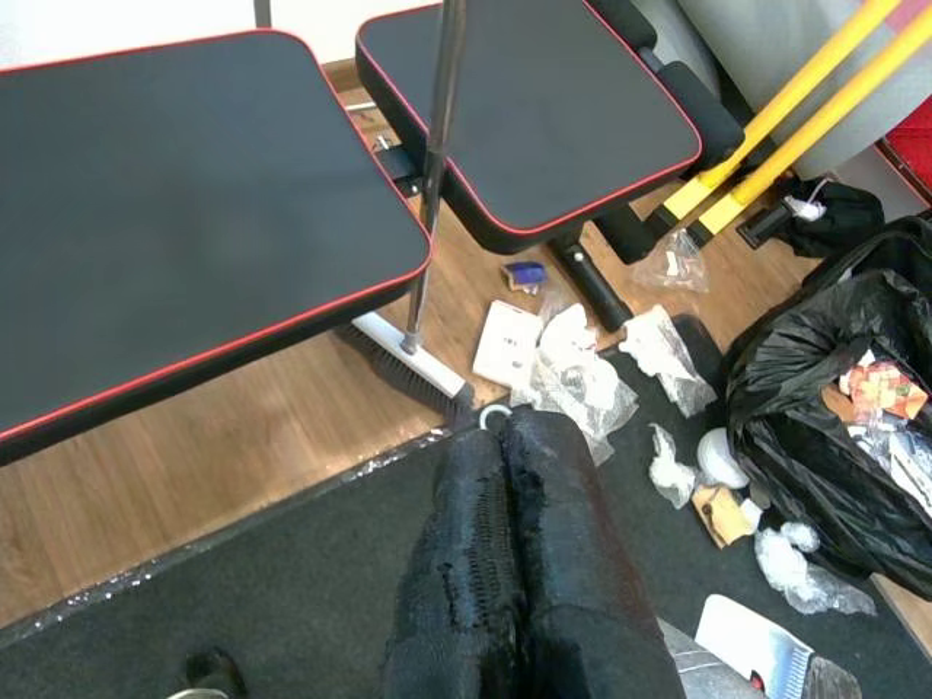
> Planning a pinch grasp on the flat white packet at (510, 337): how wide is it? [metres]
Just about 0.090 metres.
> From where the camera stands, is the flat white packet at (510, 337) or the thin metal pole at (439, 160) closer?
The closer one is the thin metal pole.
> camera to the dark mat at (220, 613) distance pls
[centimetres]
Estimated at 69.2 centimetres.
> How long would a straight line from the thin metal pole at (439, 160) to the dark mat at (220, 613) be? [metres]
They're about 0.577 metres apart.
